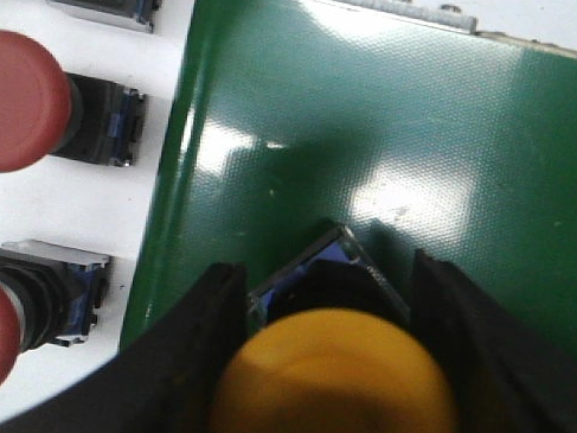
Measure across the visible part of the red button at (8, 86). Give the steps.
Physical size ~ 3.6 cm
Opposite edges: (8, 32), (8, 170)
Apparent size = 170 - 32 = 138 px
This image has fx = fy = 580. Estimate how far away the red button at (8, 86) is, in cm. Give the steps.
Depth = focal length * physical size / apparent size = 580 * 3.6 / 138 = 15.1 cm
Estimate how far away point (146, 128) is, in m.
0.229
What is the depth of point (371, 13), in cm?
16.0
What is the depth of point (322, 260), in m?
0.143
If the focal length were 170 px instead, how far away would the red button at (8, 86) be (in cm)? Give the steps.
Depth = focal length * physical size / apparent size = 170 * 3.6 / 138 = 4.4 cm
